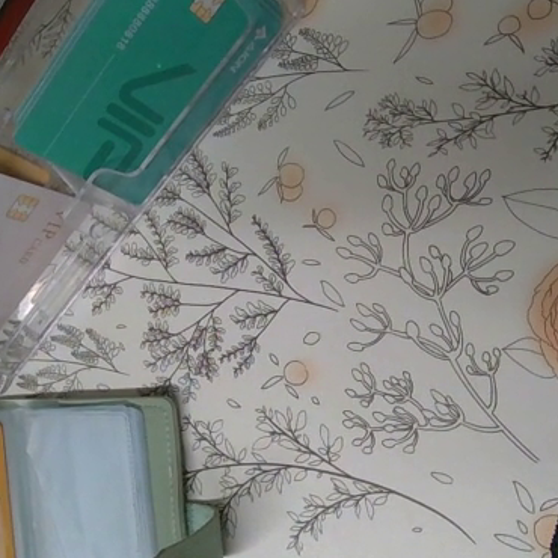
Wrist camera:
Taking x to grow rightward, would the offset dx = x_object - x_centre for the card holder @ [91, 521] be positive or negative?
negative
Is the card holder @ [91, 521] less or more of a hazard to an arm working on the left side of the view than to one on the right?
more
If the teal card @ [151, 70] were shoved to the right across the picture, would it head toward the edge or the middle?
the middle
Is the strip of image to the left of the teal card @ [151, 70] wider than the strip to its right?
no
